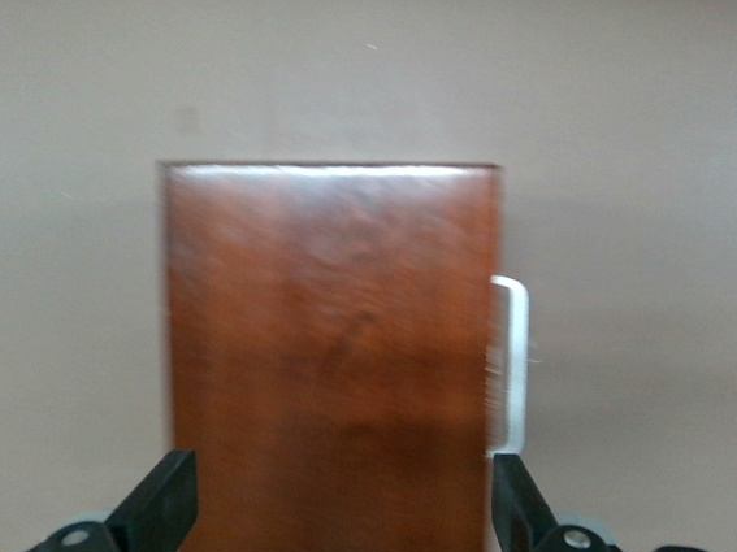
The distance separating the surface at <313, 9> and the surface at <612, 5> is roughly 13.3 in.
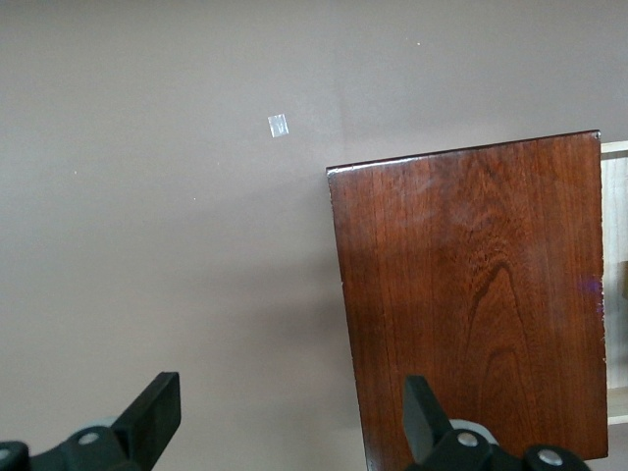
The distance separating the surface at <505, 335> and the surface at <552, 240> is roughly 4.1 in.
